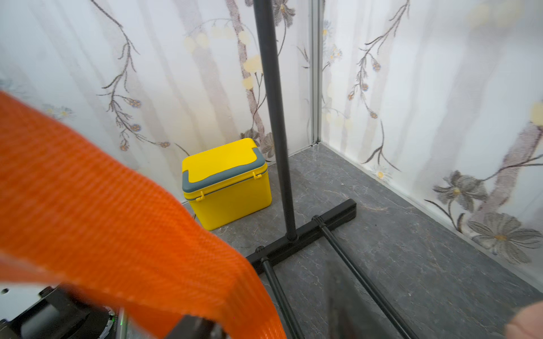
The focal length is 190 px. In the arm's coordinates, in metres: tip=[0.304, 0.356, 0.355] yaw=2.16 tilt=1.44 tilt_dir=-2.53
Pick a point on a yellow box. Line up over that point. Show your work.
Yellow box: pixel (226, 182)
Spot straight below the gripper: below the image
Gap right in the image ~ -0.149 m
Gap up in the image ~ 0.319 m
Image right, in the arm's axes = (cos(yaw), sin(yaw)) = (cos(2.16), sin(2.16)) = (-0.556, 0.831)
Image up, in the arm's axes = (-sin(yaw), cos(yaw)) = (-0.831, -0.556)
Move = gap right * image right + gap up * image up = -0.149 * (-0.556, 0.831) + 0.319 * (-0.831, -0.556) = (-0.182, -0.301) m
Target = tip + move = (0.304, 0.356) + (-0.182, -0.301) = (0.122, 0.055) m
Length of the move = sqrt((-0.182)**2 + (-0.301)**2) = 0.352 m
Lined up before moving (within 0.02 m)? 0.352 >= 0.02, so no
